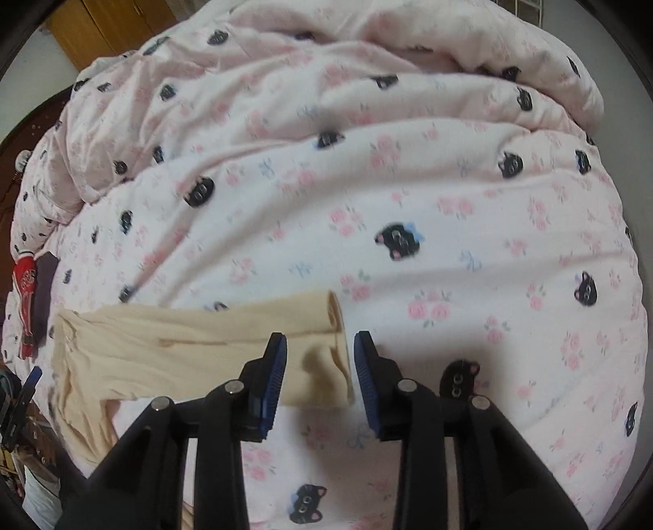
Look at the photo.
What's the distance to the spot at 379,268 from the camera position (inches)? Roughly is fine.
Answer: Approx. 7 in
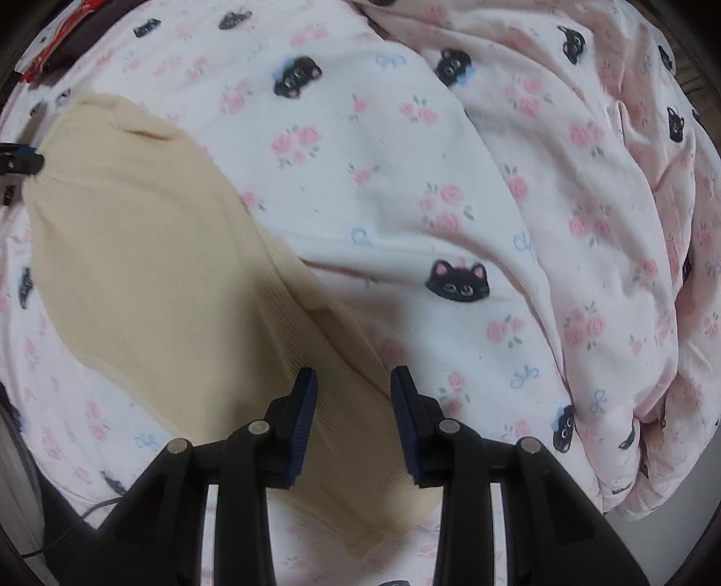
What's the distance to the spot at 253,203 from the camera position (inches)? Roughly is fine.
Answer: Approx. 5 in
